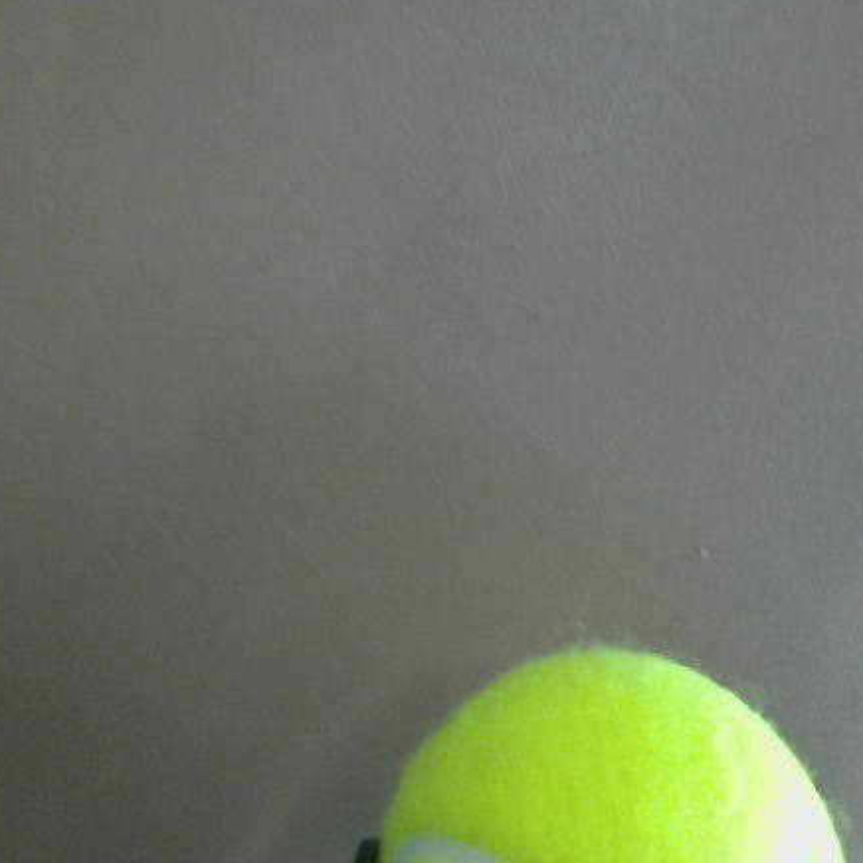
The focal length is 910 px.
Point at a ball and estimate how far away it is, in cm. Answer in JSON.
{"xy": [600, 755], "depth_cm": 13.2}
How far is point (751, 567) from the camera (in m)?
0.20
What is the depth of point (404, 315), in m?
0.19
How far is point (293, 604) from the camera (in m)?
0.18
